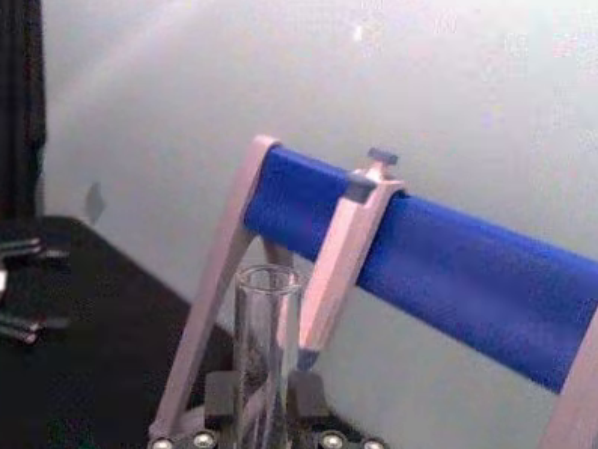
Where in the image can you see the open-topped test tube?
(265,354)

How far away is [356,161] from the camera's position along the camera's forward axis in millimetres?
547

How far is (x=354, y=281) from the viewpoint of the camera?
38.8cm

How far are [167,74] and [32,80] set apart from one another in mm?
395

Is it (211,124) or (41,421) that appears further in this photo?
(211,124)

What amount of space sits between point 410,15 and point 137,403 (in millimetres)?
424

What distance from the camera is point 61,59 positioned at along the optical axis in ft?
3.082

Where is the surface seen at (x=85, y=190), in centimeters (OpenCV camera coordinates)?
(-35.1, -5.6, 94.1)

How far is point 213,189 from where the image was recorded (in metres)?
0.701

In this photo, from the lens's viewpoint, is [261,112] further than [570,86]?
Yes

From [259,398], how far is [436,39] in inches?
15.54

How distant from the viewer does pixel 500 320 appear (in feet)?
1.097

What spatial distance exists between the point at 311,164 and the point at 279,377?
307 mm

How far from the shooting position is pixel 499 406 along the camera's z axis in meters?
0.482

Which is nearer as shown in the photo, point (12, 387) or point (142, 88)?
point (12, 387)

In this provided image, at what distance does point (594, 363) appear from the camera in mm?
298

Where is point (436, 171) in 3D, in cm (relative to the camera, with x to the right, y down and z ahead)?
(10.9, -4.4, 49.1)

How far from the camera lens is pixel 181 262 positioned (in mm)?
771
